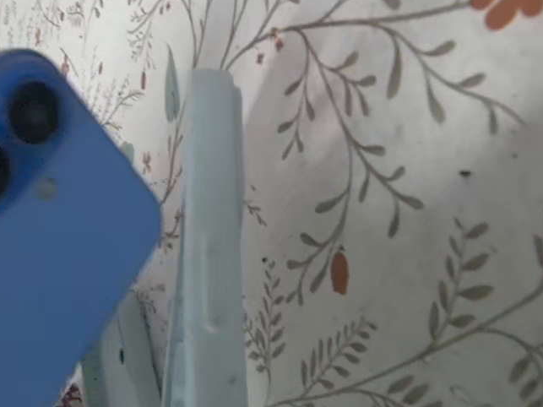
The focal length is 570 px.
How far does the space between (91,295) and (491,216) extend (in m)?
0.101

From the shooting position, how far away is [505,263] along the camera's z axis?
12.3 cm

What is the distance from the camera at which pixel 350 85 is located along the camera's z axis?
0.518 ft

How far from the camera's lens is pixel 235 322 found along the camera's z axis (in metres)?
0.098

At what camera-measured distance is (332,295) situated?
0.164 m

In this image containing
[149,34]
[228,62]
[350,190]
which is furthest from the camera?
[149,34]

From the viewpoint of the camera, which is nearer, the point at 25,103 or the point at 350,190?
the point at 25,103

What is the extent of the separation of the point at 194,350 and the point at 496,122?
0.078 meters

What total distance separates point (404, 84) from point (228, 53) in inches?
3.34

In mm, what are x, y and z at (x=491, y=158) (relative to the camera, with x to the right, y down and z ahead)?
(46, -9, 125)

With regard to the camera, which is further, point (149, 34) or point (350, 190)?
point (149, 34)

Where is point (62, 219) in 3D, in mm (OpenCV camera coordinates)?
(-53, 3, 140)

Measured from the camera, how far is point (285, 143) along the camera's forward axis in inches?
7.12

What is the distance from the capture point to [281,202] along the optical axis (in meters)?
0.183

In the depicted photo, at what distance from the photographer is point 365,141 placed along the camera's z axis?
0.154 meters

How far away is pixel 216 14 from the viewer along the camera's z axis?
215 mm

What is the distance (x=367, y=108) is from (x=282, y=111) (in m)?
0.037

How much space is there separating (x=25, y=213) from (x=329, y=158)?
0.084 m

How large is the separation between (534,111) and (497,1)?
0.079ft

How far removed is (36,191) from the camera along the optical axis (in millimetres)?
135

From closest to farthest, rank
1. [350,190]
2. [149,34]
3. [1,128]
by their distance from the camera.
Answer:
[1,128]
[350,190]
[149,34]

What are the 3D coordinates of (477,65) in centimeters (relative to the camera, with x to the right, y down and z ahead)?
(4.5, -2.9, 12.8)
